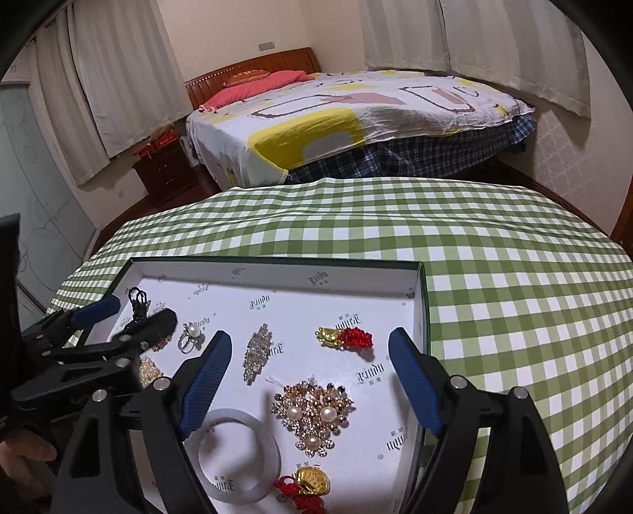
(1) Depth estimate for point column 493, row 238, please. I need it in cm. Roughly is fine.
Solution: 19
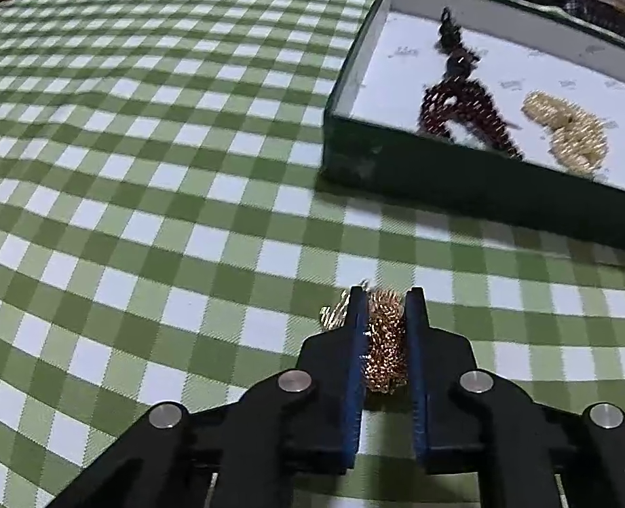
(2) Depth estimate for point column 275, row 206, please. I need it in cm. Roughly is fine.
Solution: 17
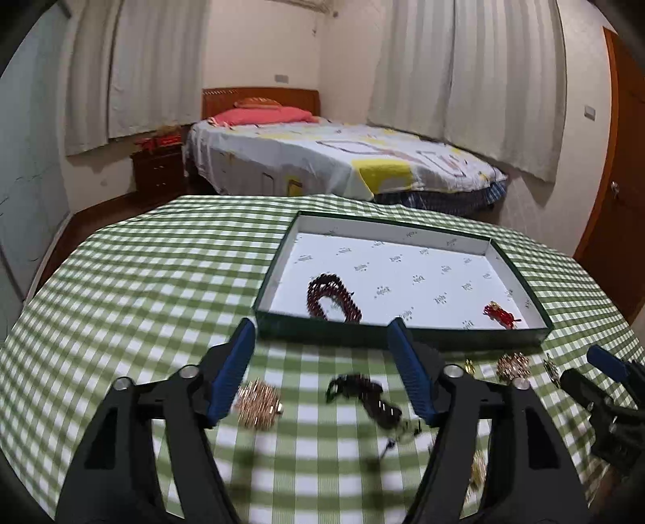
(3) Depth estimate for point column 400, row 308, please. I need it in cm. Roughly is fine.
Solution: 26
